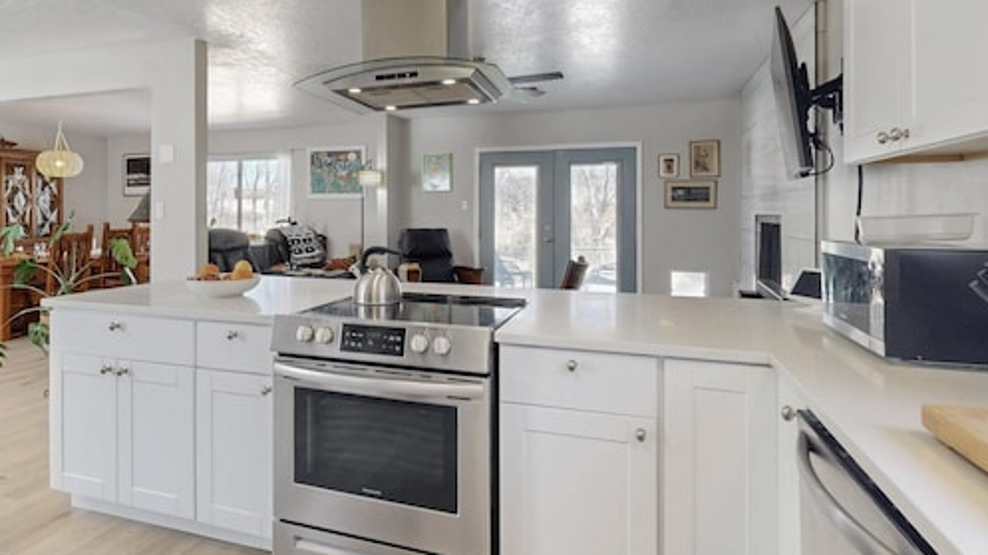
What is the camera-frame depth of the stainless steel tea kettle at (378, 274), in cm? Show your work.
Opposite edges: (378, 246), (378, 306)
Actual span across the view ≈ 21.9 cm
Apparent span = 306 − 246 = 60 px
Focal length ≈ 570 px
Distance from the camera = focal length × actual span ÷ apparent span = 570 × 21.9 ÷ 60 = 208.1 cm
